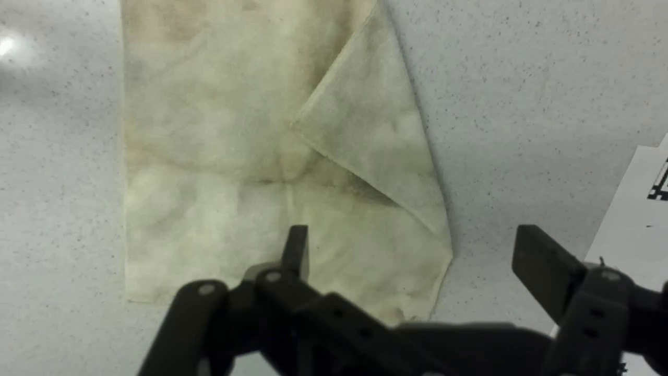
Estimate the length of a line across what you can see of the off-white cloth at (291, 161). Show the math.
Actual size ≈ 24.0 cm
Endpoints: (126, 161), (431, 161)
Size in pixels = 431 - 126 = 305 px
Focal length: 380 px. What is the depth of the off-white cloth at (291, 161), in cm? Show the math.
Depth = focal length * actual size / size in pixels = 380 * 24.0 / 305 = 29.9 cm
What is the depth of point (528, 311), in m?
0.392
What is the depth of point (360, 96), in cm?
28.0
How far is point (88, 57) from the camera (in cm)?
26.6
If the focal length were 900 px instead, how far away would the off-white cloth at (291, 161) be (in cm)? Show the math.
Depth = focal length * actual size / size in pixels = 900 * 24.0 / 305 = 70.8 cm
